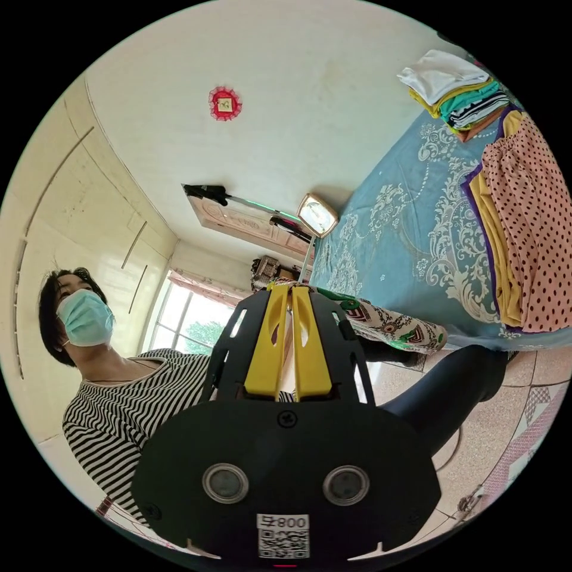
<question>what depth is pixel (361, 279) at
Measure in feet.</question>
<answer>3.2 ft.</answer>
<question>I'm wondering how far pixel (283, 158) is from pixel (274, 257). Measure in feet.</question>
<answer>9.1 ft.</answer>
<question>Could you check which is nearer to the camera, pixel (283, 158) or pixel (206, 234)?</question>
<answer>Pixel (283, 158).</answer>
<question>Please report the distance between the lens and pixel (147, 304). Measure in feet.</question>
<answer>13.7 ft.</answer>
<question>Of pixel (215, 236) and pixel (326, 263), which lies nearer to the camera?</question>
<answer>Pixel (326, 263).</answer>
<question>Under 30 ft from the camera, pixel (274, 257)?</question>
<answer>Yes.</answer>
